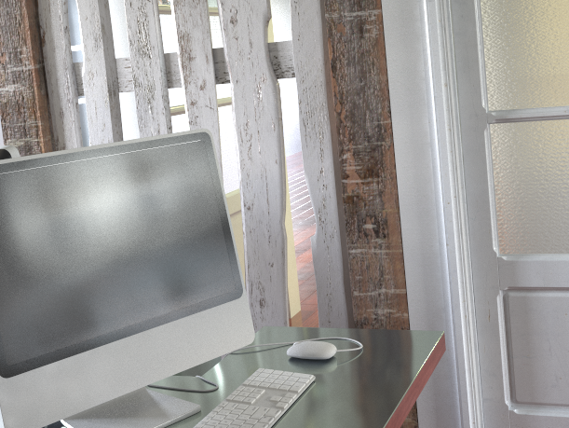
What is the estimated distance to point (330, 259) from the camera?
267 cm

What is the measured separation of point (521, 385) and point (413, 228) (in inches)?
22.6

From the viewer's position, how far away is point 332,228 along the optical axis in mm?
2641

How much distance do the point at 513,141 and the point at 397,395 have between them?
1144 mm

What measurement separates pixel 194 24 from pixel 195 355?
1.46 metres

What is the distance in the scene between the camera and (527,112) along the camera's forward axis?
7.65 feet

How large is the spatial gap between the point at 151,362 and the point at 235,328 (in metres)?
0.18

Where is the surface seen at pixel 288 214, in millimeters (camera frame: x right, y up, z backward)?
(21, 2, -4379)

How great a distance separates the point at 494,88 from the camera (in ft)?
7.75

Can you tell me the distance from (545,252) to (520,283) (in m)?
0.12

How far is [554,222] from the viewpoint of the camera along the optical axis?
7.79 feet

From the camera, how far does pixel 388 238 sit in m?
2.53

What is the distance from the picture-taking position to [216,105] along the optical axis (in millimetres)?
2714

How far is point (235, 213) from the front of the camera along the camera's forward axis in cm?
402

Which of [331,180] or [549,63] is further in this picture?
[331,180]

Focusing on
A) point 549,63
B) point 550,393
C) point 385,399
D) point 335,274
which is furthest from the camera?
point 335,274

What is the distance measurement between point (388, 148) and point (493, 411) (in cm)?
86

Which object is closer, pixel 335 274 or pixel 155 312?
pixel 155 312

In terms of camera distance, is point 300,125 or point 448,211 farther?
point 300,125

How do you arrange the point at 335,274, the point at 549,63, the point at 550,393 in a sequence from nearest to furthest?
1. the point at 549,63
2. the point at 550,393
3. the point at 335,274

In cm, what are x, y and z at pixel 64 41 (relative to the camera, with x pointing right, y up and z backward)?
(-77, 60, -290)

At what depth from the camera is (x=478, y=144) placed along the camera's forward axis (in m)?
2.40

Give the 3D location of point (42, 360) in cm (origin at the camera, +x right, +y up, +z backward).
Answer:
(-38, -23, -134)
